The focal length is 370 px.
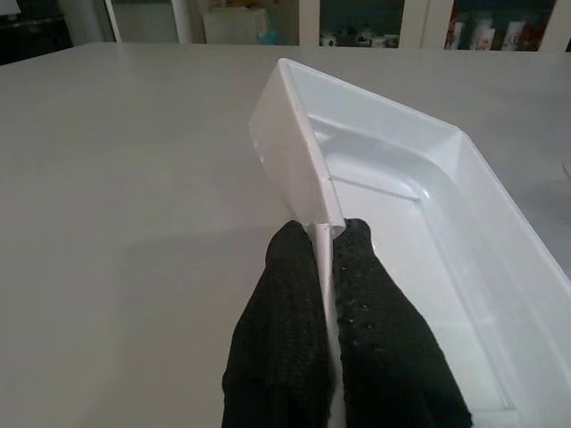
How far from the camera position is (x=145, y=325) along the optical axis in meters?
0.159

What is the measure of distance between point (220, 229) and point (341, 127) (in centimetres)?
9.5

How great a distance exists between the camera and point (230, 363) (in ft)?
0.203

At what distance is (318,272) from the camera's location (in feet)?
0.240

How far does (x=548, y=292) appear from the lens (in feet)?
0.473

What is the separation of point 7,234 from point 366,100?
224mm

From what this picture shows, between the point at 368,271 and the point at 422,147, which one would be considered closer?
the point at 368,271

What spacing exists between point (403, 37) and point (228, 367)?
1.160 meters

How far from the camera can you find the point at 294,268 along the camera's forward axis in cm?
6.9

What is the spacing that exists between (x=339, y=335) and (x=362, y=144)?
122 millimetres

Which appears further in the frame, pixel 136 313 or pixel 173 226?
pixel 173 226

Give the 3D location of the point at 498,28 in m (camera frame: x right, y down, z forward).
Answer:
(0.582, -0.509, 1.002)

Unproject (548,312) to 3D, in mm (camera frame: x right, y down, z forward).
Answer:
(100, 39, 139)

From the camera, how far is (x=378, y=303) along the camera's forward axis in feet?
0.208

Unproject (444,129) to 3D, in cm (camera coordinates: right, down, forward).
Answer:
(7.8, -4.1, 18.0)

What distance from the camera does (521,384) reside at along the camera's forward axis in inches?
5.18

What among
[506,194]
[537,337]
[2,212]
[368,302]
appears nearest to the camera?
[368,302]

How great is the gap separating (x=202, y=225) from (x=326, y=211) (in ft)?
0.478

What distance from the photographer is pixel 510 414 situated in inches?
4.95

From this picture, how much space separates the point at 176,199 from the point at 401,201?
0.145 meters

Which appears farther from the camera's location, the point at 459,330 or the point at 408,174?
the point at 408,174

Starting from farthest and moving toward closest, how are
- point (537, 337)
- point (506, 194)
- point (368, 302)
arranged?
point (506, 194) → point (537, 337) → point (368, 302)

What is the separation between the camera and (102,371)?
0.142 m
